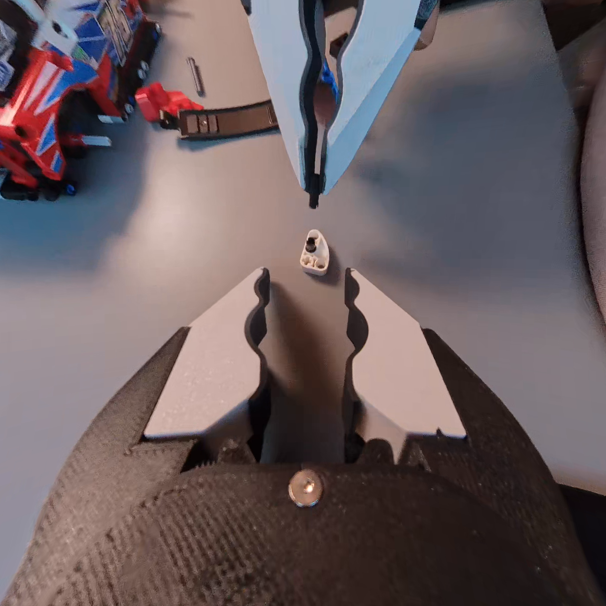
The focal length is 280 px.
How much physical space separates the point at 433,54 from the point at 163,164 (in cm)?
21.1

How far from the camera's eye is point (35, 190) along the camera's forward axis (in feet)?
0.52

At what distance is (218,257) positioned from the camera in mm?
163

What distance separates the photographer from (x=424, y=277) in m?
0.16

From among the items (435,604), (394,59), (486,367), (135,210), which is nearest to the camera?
(435,604)

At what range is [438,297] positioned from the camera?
0.15 metres

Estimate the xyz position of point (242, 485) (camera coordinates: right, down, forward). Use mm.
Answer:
(-11, 33, 51)

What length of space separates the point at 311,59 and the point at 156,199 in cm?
12.3

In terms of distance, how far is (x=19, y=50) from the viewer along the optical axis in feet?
0.46

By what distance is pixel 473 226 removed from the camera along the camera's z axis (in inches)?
6.45

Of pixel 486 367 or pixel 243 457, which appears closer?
pixel 243 457

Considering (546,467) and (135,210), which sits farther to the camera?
(135,210)

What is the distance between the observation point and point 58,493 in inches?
2.13

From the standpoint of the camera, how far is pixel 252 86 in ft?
0.65

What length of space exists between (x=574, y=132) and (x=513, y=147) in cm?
4.4

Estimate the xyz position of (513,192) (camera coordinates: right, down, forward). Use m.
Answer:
(0.130, -0.069, 0.169)

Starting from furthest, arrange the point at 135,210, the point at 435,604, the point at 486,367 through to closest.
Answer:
the point at 135,210 → the point at 486,367 → the point at 435,604

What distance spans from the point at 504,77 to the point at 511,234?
127mm

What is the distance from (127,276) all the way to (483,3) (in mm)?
337

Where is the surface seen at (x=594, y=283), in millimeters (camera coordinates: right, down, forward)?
(156, -10, 146)

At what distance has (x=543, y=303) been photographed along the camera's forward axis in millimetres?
150

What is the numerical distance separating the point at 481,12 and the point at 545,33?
50mm

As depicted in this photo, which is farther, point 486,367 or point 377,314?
point 486,367
